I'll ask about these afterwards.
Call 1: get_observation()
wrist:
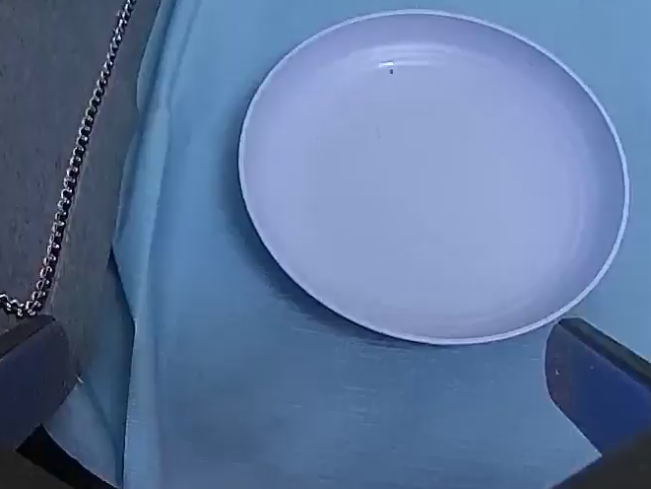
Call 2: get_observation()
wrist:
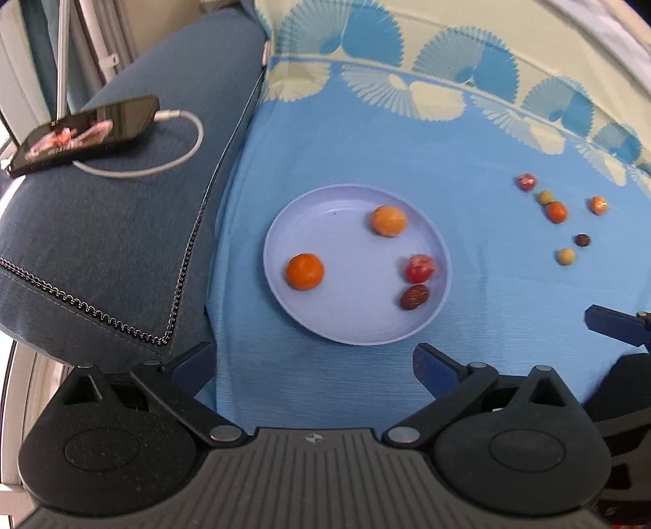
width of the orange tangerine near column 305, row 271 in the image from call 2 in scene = 39 millimeters.
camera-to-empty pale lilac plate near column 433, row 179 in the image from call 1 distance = 377 millimeters.
